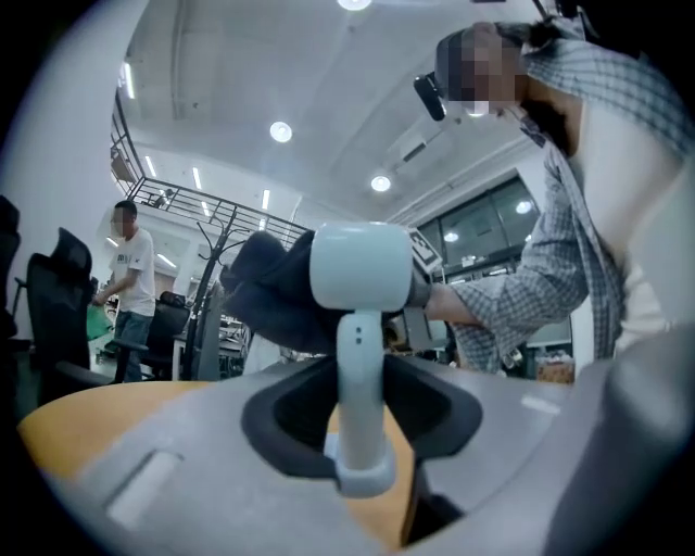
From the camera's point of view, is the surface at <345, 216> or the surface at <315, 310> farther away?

surface at <345, 216>

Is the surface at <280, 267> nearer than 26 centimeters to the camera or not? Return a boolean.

True

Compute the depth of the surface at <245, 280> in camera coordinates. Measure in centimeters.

11.2

